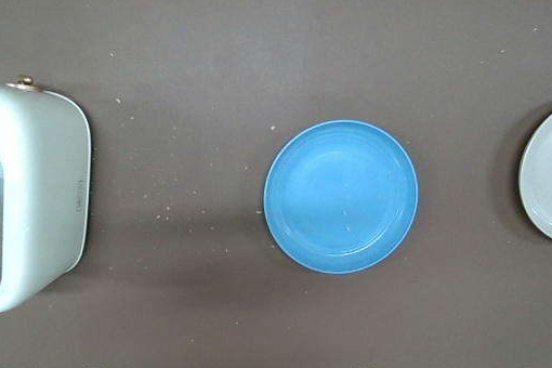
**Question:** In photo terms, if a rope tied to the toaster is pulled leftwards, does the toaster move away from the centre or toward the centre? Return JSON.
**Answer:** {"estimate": "away from the centre"}

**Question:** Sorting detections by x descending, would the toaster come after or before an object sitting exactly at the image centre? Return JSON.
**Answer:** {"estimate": "after"}

